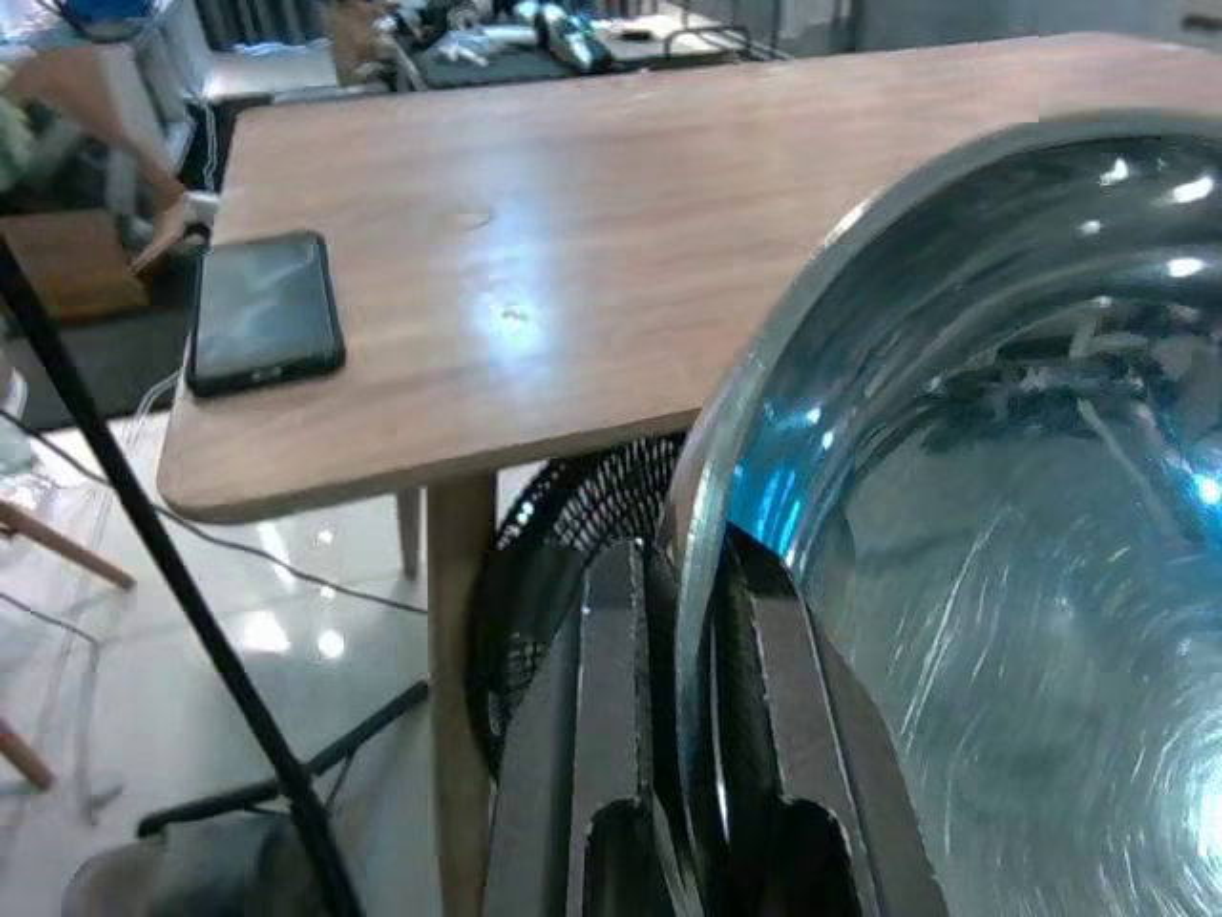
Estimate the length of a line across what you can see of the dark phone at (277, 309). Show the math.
Real span ~ 6.7 cm
Edge pixels: (193, 325), (332, 300)
Span in pixels = sqrt((332 - 193)**2 + (325 - 300)**2) = 141 px
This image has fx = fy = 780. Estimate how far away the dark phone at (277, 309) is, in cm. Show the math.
Depth = focal length * real span / span in pixels = 780 * 6.7 / 141 = 37.1 cm
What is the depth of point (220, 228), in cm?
51.4
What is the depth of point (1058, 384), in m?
0.14
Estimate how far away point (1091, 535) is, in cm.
13.7
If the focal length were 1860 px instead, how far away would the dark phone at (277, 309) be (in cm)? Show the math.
Depth = focal length * real span / span in pixels = 1860 * 6.7 / 141 = 88.4 cm
